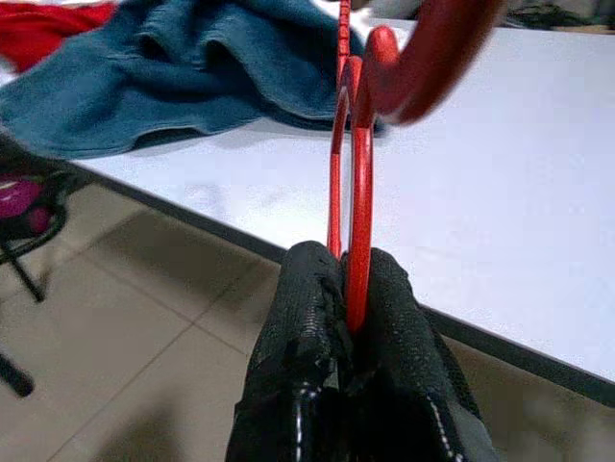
1. am i right that pixel (x=427, y=256) is further from camera than pixel (x=299, y=305)
True or false?
true
2. At what distance from the camera does pixel (x=306, y=208) appear? Report lengths in cm.
Its depth is about 26.8 centimetres.
3. Pixel (x=323, y=327) or pixel (x=106, y=179), which one's closer?
Going with pixel (x=323, y=327).
4. What is the distance between the camera and pixel (x=381, y=41)? Report lengths in cm.
6.6 centimetres.
5. Give me the range from the camera to pixel (x=523, y=308). Report lengths in cm.
Maybe 20.5 centimetres.
